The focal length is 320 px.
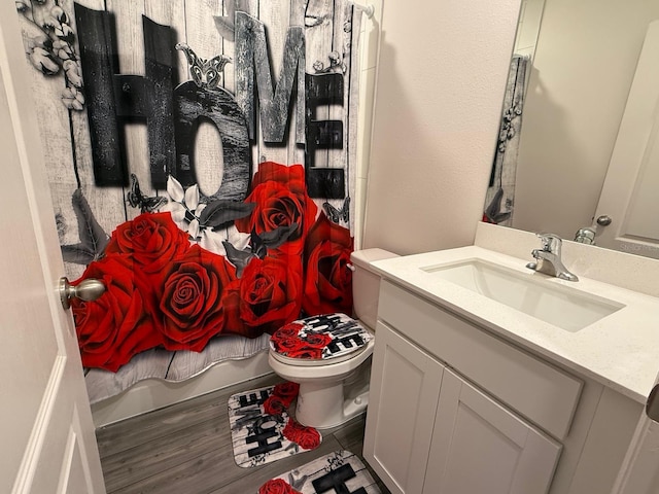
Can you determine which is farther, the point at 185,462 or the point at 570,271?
the point at 185,462

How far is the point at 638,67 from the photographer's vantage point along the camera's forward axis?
2.79 feet

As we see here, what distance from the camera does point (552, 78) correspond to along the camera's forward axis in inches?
40.9

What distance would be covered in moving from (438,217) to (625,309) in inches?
28.0

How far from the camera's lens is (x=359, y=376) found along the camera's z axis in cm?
168

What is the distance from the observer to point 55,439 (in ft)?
1.41

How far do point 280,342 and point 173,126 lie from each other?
37.7 inches

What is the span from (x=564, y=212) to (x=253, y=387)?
160 centimetres

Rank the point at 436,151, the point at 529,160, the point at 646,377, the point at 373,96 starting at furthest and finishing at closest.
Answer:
the point at 373,96, the point at 436,151, the point at 529,160, the point at 646,377

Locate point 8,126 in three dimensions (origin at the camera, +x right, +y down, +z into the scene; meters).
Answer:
(-0.42, -0.16, 0.41)

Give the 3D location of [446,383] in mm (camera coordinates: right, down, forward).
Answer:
(303, 354, 828)

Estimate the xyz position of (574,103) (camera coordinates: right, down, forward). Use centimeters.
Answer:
(76, -45, 99)

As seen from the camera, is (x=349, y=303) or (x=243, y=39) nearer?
(x=243, y=39)

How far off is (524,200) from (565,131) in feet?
0.81

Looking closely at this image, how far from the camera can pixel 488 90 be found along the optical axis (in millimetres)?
1151

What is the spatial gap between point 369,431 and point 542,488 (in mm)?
637

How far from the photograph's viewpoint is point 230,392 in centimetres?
166

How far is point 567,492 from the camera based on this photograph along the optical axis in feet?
1.99

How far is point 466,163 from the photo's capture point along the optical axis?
4.09 feet

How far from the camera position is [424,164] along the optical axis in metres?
1.40

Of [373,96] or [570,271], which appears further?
[373,96]

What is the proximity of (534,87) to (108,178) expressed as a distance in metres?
1.53

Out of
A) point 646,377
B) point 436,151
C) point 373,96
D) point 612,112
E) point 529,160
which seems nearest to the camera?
point 646,377
